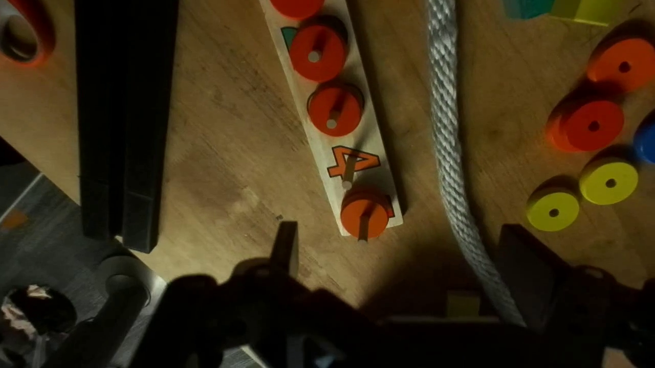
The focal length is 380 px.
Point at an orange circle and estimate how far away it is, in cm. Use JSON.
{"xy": [317, 40], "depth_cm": 23.5}
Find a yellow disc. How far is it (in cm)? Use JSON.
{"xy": [610, 177], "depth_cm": 27.0}
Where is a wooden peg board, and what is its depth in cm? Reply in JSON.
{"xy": [362, 142], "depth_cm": 27.3}
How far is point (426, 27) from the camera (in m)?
0.245
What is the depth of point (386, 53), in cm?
25.5
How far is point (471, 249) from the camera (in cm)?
30.5
